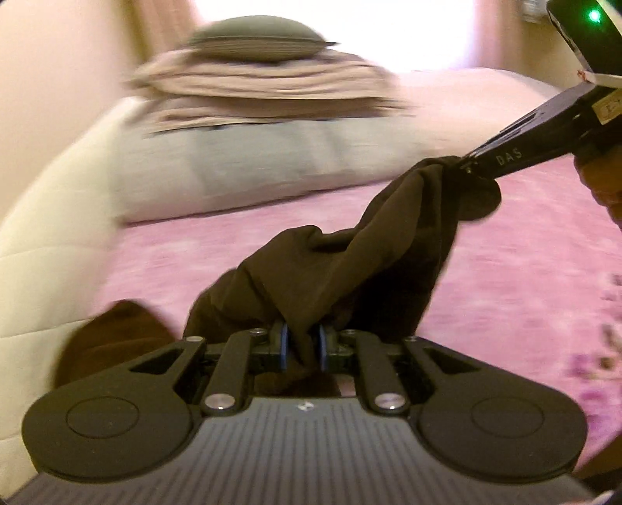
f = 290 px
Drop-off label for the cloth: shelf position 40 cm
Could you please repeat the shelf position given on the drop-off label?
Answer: 40 cm
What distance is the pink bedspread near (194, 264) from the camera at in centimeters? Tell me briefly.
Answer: The pink bedspread near (194, 264) sits about 58.2 centimetres away.
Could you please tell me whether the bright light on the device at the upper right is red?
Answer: The light is actually green, not red.
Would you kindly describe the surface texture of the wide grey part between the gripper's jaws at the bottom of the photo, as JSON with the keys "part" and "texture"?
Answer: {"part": "wide grey gripper base", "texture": "ridged with parallel lines"}
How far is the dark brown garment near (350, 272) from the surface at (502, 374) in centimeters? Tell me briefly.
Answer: Roughly 7.7 centimetres in a straight line.
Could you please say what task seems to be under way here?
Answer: Grippers seem to be handling a dark brown cloth over a bed, perhaps to fold or spread it.
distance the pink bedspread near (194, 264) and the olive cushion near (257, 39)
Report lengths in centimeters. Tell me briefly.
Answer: I'd say 60.9 centimetres.
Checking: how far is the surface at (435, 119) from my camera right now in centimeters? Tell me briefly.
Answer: It's 68.9 centimetres away.
